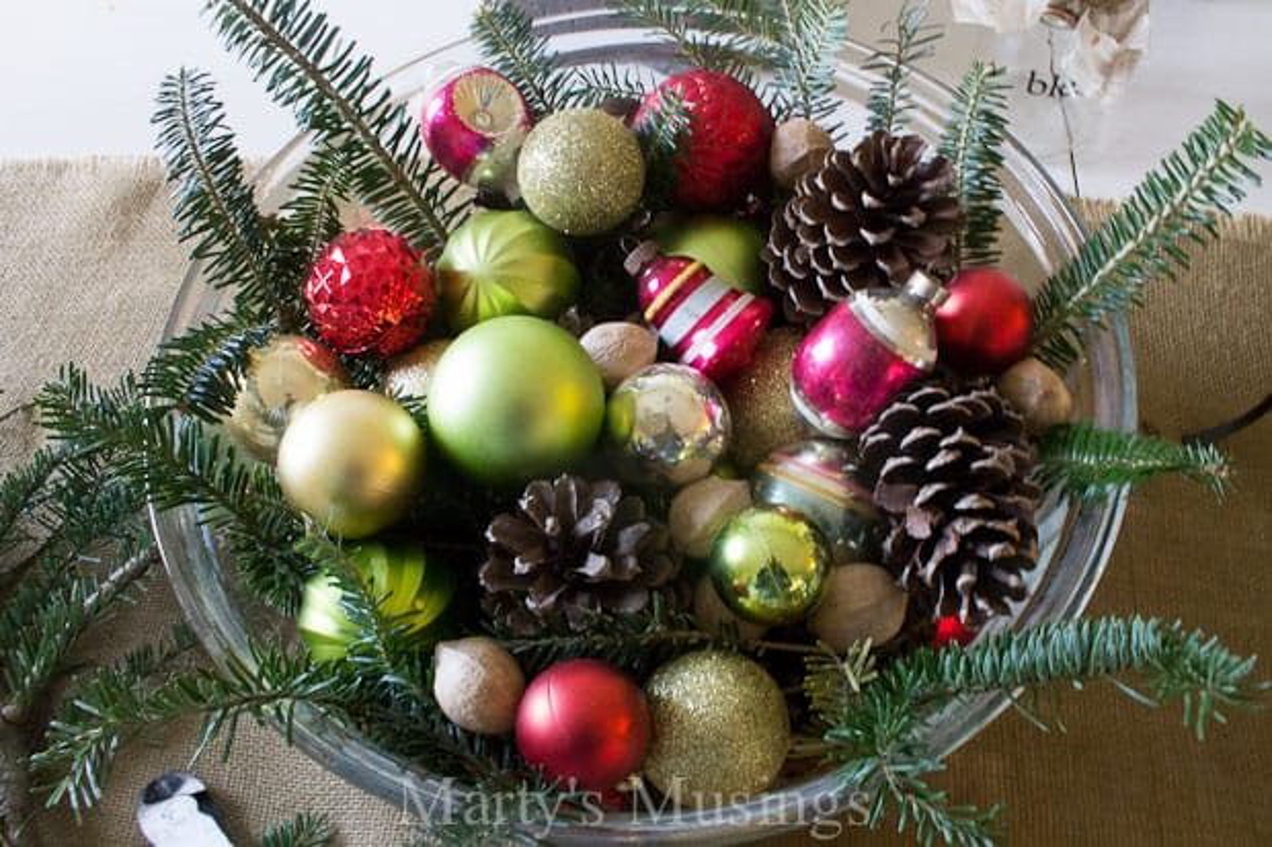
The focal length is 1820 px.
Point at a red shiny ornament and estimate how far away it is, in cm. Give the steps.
Position in the image: (714, 138)
Endpoints: (698, 70), (733, 206)
Span in the image = sqrt((733 - 698)^2 + (206 - 70)^2) = 140 px
Physical span ≈ 5.7 cm
Depth = focal length * physical span / span in the image = 1820 * 5.7 / 140 = 74.1 cm
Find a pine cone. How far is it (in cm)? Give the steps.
Position in the image: (955, 497)
Endpoints: (926, 384), (983, 620)
Span in the image = sqrt((983 - 926)^2 + (620 - 384)^2) = 243 px
Physical span ≈ 8.7 cm
Depth = focal length * physical span / span in the image = 1820 * 8.7 / 243 = 65.2 cm
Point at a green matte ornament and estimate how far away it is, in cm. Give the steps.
Position in the image: (515, 400)
Endpoints: (429, 421), (600, 382)
Span in the image = sqrt((600 - 429)^2 + (421 - 382)^2) = 175 px
Physical span ≈ 6.4 cm
Depth = focal length * physical span / span in the image = 1820 * 6.4 / 175 = 66.6 cm
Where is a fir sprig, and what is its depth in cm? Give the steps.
Position in the image: (214, 191)
Endpoints: (173, 76), (263, 318)
Span in the image = sqrt((263 - 173)^2 + (318 - 76)^2) = 258 px
Physical span ≈ 10.2 cm
Depth = focal length * physical span / span in the image = 1820 * 10.2 / 258 = 72.0 cm
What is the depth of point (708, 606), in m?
0.68
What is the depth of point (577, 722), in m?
0.62
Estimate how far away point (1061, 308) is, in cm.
72.2
